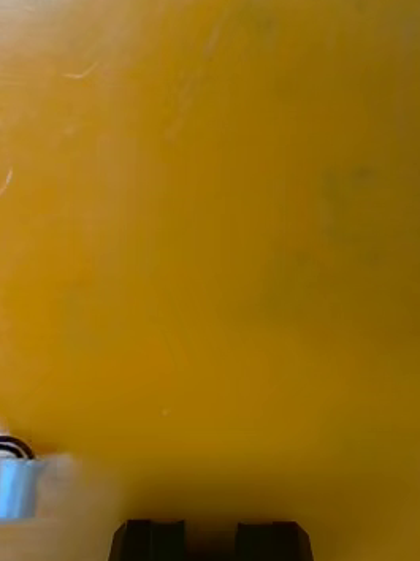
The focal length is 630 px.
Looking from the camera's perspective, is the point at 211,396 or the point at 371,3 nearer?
the point at 371,3

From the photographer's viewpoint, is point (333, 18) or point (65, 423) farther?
point (65, 423)

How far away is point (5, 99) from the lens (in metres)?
0.07

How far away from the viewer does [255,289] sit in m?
0.08

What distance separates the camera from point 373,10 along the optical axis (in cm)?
6.9

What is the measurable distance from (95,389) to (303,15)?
56mm

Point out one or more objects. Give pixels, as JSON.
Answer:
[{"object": "black cable", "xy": [16, 488]}]

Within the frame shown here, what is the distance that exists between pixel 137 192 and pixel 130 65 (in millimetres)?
15

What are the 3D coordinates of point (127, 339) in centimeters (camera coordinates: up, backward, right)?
(-0.8, -8.6, -1.1)

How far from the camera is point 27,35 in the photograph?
70 mm

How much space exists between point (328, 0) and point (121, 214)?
1.40 inches

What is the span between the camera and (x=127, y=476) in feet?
0.31

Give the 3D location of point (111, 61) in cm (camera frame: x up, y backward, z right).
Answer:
(2.6, -7.1, -1.1)

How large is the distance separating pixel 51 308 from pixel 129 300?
0.034ft

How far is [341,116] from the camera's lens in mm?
74

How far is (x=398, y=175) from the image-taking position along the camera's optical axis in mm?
77

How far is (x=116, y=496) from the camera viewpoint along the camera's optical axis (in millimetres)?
97
